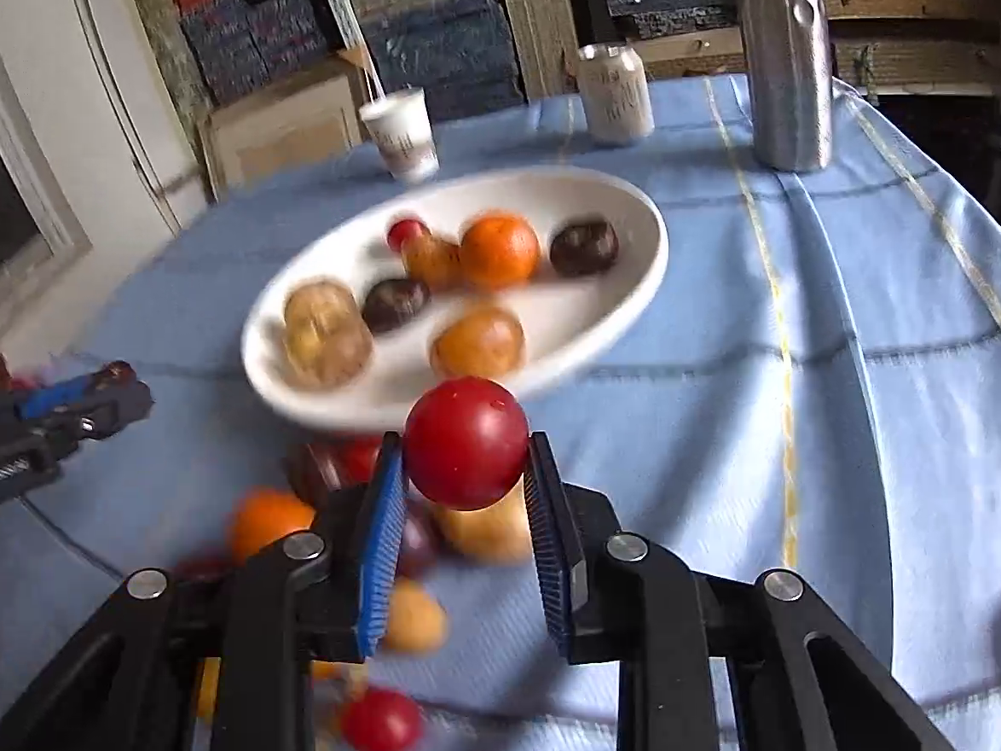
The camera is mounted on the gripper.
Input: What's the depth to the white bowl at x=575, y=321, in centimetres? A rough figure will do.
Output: roughly 27 cm
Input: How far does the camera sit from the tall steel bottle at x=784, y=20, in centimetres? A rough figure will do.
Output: roughly 28 cm
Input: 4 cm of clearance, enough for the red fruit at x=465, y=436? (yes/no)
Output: yes
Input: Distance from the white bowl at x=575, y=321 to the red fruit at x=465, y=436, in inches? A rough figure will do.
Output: roughly 7 in
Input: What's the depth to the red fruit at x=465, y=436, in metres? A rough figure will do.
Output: roughly 0.11 m
